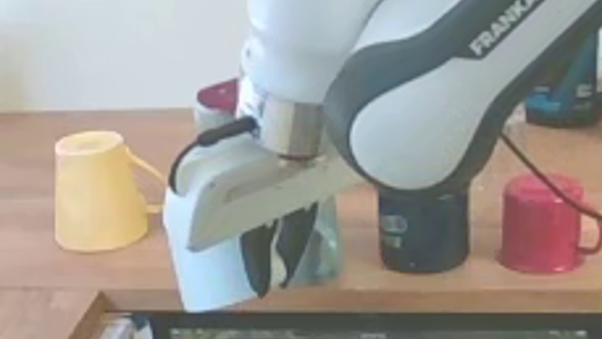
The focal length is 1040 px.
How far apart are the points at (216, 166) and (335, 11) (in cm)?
13.7
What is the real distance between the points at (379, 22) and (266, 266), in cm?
27.5
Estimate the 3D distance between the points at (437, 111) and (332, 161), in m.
0.23
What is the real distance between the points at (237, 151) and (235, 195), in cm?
3.6
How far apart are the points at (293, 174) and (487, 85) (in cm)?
23.5
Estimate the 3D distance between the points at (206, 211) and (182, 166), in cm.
4.0
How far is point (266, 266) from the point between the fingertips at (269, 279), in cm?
3.9
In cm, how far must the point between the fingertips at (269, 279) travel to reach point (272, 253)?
5.0
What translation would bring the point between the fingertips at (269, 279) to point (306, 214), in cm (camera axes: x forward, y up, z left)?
-5.0, 5.5, -3.0
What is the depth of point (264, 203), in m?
0.78
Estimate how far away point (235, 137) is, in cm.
73.1
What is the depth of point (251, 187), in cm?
75.7
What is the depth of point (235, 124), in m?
0.72
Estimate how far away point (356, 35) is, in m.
0.67
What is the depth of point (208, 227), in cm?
75.1
